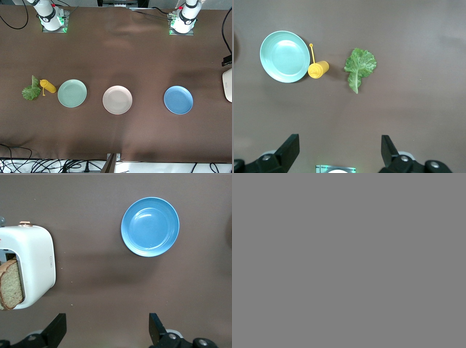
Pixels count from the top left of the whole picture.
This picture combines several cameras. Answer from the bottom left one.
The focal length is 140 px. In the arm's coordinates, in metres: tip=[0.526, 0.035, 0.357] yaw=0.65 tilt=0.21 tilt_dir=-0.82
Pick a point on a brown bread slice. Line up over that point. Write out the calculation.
Brown bread slice: pixel (11, 287)
Spot straight below the gripper: (111, 250)
Gap right in the image ~ -0.237 m
Gap up in the image ~ -0.038 m
Image right, in the arm's axes = (cos(yaw), sin(yaw)) = (cos(0.65), sin(0.65)) = (0.796, 0.605)
Image up, in the arm's axes = (-sin(yaw), cos(yaw)) = (-0.605, 0.796)
Move = gap right * image right + gap up * image up = -0.237 * (0.796, 0.605) + (-0.038) * (-0.605, 0.796) = (-0.166, -0.174) m
New position = tip + move = (0.526, 0.035) + (-0.166, -0.174) = (0.360, -0.139) m
Length of the move = sqrt((-0.166)**2 + (-0.174)**2) = 0.240 m
Lined up before moving (within 0.02 m)? 0.240 >= 0.02, so no
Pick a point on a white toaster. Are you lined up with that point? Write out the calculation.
White toaster: pixel (34, 265)
Spot straight below the gripper: (111, 250)
Gap right in the image ~ -0.207 m
Gap up in the image ~ -0.005 m
Image right, in the arm's axes = (cos(yaw), sin(yaw)) = (cos(0.65), sin(0.65)) = (0.796, 0.605)
Image up, in the arm's axes = (-sin(yaw), cos(yaw)) = (-0.605, 0.796)
Move = gap right * image right + gap up * image up = -0.207 * (0.796, 0.605) + (-0.005) * (-0.605, 0.796) = (-0.162, -0.129) m
New position = tip + move = (0.526, 0.035) + (-0.162, -0.129) = (0.364, -0.094) m
Length of the move = sqrt((-0.162)**2 + (-0.129)**2) = 0.207 m
Lined up (within 0.02 m)? 0.207 >= 0.02, so no
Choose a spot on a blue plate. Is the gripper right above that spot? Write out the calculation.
Blue plate: pixel (150, 226)
Spot straight below the gripper: (111, 250)
Gap right in the image ~ 0.137 m
Gap up in the image ~ 0.084 m
Image right, in the arm's axes = (cos(yaw), sin(yaw)) = (cos(0.65), sin(0.65)) = (0.796, 0.605)
Image up, in the arm's axes = (-sin(yaw), cos(yaw)) = (-0.605, 0.796)
Move = gap right * image right + gap up * image up = 0.137 * (0.796, 0.605) + 0.084 * (-0.605, 0.796) = (0.058, 0.150) m
New position = tip + move = (0.526, 0.035) + (0.058, 0.150) = (0.584, 0.185) m
Length of the move = sqrt(0.058**2 + 0.150**2) = 0.161 m
Lined up (within 0.02 m)? 0.161 >= 0.02, so no
